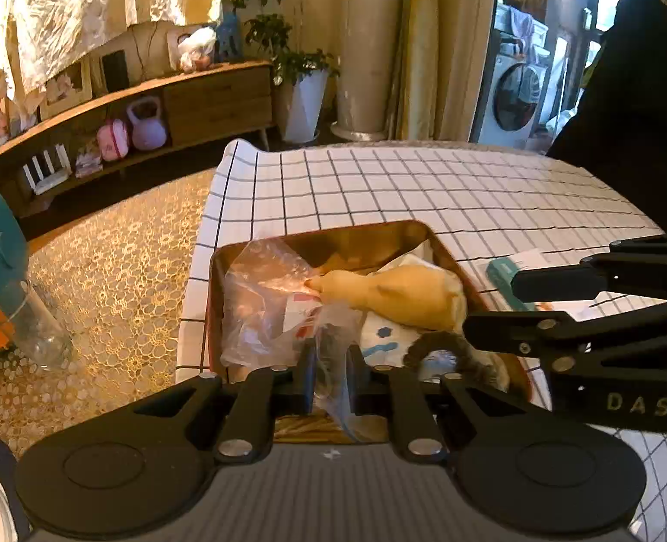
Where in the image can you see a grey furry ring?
(438,346)

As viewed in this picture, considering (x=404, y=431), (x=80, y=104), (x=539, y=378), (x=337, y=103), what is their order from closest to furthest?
(x=404, y=431)
(x=539, y=378)
(x=80, y=104)
(x=337, y=103)

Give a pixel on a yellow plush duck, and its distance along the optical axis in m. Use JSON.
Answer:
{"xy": [403, 294], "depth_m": 0.205}

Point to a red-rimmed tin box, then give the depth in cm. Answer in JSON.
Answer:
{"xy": [317, 236], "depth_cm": 26.0}

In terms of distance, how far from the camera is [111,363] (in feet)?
0.742

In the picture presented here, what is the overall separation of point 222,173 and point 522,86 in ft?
6.419

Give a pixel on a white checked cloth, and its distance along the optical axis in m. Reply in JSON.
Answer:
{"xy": [420, 186], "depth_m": 0.437}

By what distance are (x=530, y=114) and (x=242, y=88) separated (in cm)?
177.5

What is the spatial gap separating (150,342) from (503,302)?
33.1cm

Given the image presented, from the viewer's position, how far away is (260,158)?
47.9 centimetres

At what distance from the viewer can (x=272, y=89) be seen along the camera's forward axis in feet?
4.517

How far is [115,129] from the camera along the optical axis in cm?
110.6

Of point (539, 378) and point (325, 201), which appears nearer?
point (539, 378)

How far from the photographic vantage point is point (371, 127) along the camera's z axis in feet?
5.369

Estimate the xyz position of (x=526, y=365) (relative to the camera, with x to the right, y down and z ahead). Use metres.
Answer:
(0.168, 0.082, 0.237)

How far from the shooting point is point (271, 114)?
1426 mm

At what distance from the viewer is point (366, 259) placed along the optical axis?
0.291 m

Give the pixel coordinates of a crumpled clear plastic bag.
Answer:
[265, 307]

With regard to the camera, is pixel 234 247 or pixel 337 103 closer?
pixel 234 247

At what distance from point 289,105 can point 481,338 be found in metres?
1.582

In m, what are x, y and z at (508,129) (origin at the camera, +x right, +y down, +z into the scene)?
(1.102, -0.891, 1.683)

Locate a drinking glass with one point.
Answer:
(36, 329)

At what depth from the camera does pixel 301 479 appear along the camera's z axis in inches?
1.99
